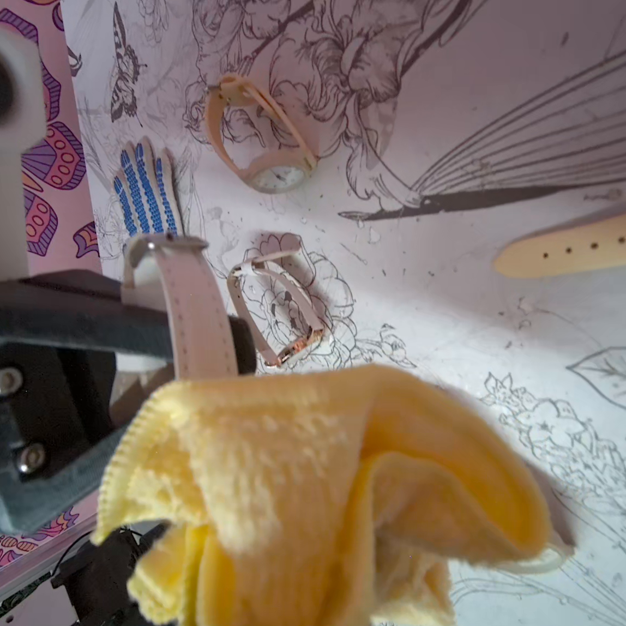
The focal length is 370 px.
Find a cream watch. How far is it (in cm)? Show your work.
Location: (278, 170)
Edge pixels: (213, 85), (294, 187)
Size in pixels = sqrt((294 - 213)^2 + (187 - 85)^2) = 130 px
Real size ≈ 7.2 cm
Distance from the camera = focal length * real size / size in pixels = 370 * 7.2 / 130 = 20.5 cm
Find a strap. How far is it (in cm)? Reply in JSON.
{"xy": [169, 279], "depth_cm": 8.6}
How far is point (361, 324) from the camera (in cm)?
20.4
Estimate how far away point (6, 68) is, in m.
0.110
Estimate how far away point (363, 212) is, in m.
0.185
